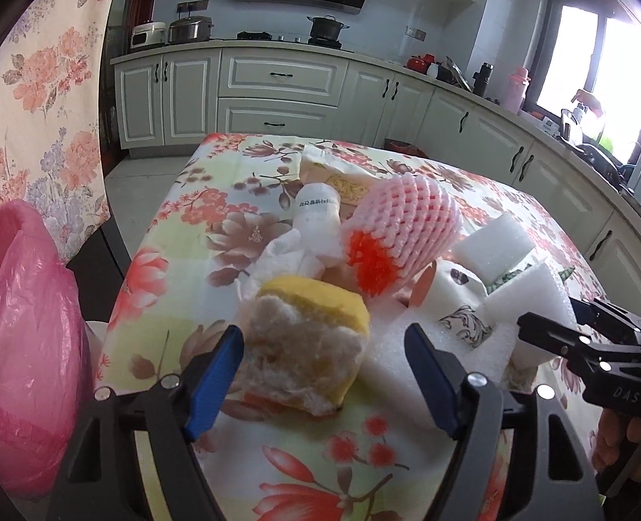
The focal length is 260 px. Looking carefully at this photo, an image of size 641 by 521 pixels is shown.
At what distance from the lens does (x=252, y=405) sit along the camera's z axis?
13.0cm

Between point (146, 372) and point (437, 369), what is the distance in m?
0.161

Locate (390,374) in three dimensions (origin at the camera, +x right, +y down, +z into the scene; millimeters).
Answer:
(37, 61, 126)

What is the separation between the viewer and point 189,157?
1.521m

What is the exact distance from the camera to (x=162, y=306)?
16.0 cm

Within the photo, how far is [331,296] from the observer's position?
0.118m

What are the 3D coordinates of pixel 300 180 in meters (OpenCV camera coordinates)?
(-0.022, -0.087, 0.276)

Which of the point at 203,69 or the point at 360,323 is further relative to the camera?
the point at 203,69

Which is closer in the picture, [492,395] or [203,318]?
[492,395]

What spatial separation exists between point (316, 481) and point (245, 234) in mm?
198

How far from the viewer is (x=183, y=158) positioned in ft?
4.933

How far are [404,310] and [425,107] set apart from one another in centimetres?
176.6

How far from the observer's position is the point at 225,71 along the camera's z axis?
1149 mm

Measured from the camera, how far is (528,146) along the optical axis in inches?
28.48

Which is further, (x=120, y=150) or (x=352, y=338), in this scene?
(x=120, y=150)

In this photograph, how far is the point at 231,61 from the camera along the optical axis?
110.9cm

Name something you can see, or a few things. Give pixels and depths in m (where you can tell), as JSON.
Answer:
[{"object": "crumbly pomelo peel", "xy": [305, 343], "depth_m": 0.111}, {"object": "small white bottle", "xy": [318, 214], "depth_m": 0.216}, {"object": "pink foam fruit net", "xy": [404, 233]}]

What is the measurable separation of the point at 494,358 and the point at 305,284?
112mm
